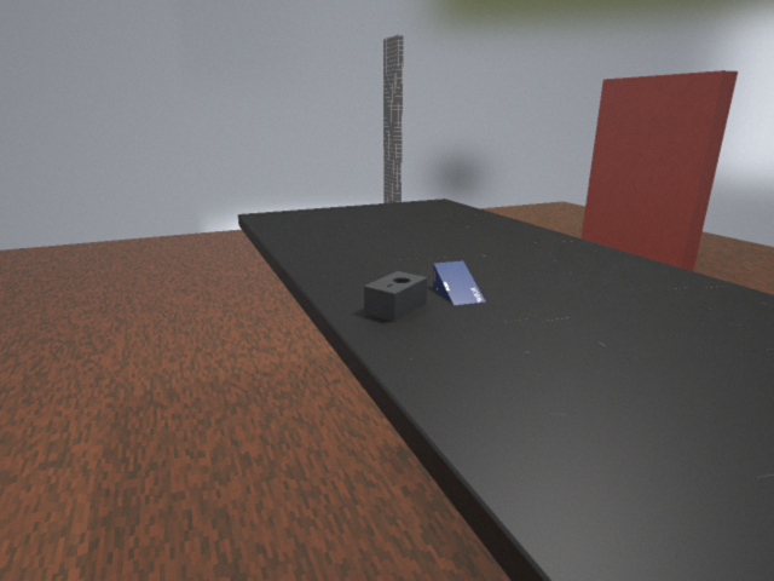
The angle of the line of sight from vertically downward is 70°.
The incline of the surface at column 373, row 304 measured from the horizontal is 90°.
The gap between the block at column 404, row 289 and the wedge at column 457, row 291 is 30 mm.
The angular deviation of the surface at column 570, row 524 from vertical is 90°.
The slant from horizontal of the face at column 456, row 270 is 25°.
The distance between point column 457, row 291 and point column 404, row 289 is 94 mm.
